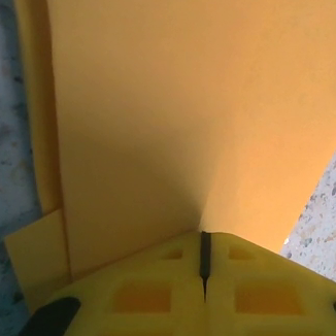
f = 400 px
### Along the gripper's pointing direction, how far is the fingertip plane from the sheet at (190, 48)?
Around 0.7 centimetres to go.

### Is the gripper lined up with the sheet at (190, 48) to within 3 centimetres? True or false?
False.

